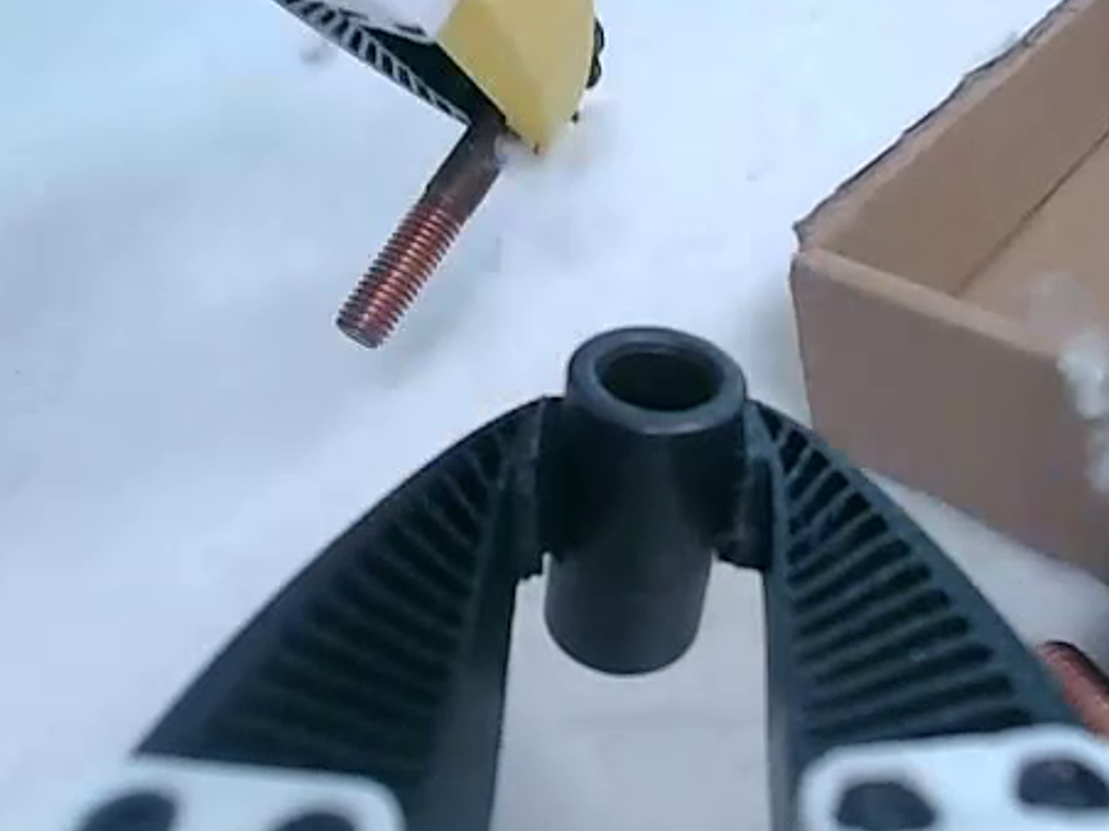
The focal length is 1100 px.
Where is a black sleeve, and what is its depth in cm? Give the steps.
Location: (636, 569)
Edge pixels: (648, 327), (648, 672)
Span in the image = 672 - 327 = 345 px
Physical span: about 4.1 cm
Distance from the camera = focal length * physical span / span in the image = 1100 * 4.1 / 345 = 13.1 cm
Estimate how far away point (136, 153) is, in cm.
34.6
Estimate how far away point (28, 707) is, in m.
0.178
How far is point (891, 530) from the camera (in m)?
0.105
